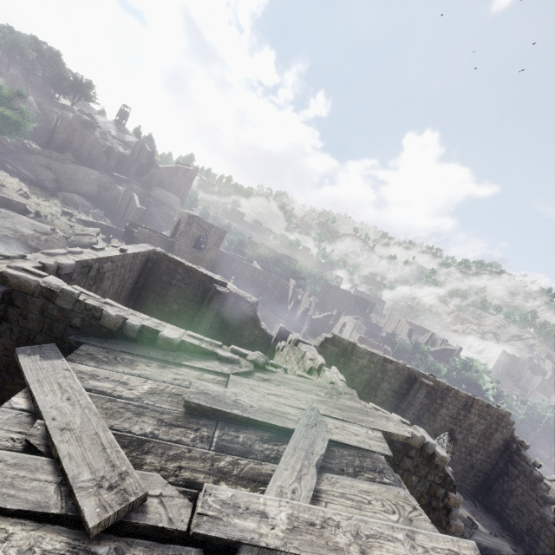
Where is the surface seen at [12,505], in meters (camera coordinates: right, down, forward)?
(-3.15, 2.71, 3.30)

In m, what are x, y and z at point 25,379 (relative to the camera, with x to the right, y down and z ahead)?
(-4.63, 1.87, 5.10)

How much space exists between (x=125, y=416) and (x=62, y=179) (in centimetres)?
6727

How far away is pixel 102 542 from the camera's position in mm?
3248

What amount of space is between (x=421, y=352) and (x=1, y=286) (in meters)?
72.4

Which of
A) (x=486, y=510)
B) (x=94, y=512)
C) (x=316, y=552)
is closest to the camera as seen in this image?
(x=94, y=512)

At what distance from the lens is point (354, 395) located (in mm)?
7477

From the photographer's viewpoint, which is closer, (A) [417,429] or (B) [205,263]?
(A) [417,429]

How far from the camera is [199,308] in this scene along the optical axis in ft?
54.7

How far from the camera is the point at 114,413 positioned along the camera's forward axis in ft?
16.3

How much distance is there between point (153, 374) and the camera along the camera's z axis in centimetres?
619

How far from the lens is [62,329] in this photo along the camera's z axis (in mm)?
6738

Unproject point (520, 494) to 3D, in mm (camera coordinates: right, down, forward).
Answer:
(16559, 14788, 18891)

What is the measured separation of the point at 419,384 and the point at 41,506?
65.9 feet

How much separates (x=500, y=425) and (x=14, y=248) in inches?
1868

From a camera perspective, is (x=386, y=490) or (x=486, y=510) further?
(x=486, y=510)

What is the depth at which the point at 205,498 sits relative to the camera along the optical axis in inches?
153

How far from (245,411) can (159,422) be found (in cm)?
161

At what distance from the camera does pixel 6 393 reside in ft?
22.4

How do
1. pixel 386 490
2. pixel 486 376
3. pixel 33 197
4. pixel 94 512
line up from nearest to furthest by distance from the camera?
pixel 94 512
pixel 386 490
pixel 33 197
pixel 486 376

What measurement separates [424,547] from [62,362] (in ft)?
23.4

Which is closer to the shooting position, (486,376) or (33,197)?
(33,197)

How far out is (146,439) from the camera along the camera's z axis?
467 cm
